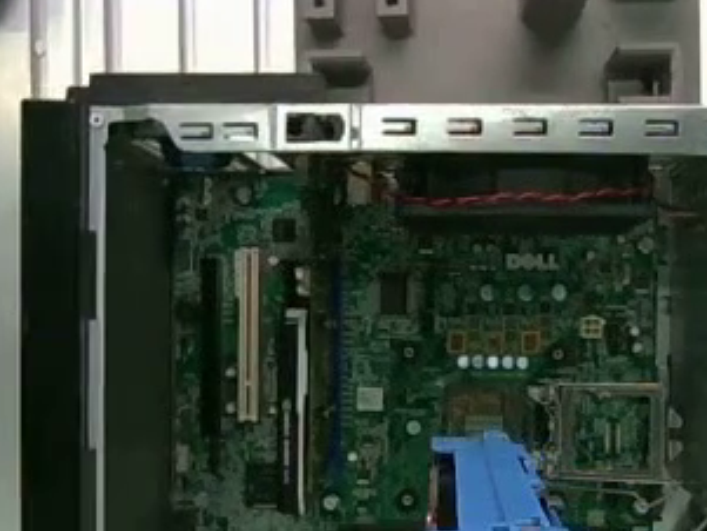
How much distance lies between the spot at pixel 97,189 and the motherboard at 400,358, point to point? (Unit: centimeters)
~19.0 centimeters
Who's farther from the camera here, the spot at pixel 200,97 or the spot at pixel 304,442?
the spot at pixel 304,442
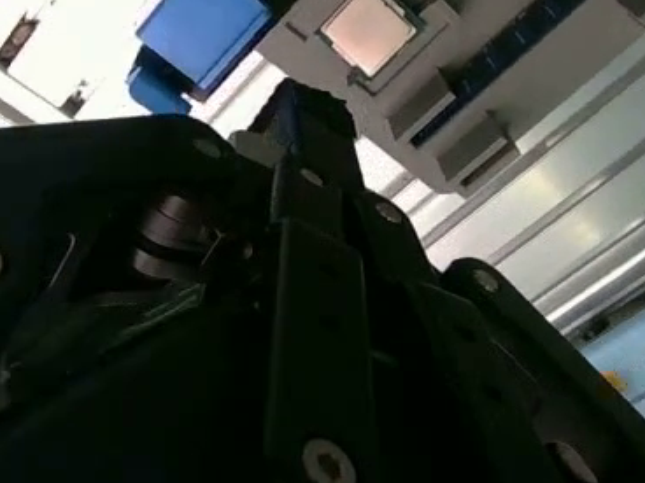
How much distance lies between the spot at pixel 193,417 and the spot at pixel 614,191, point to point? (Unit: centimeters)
~36.6 centimeters
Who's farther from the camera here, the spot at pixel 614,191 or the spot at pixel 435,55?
the spot at pixel 614,191
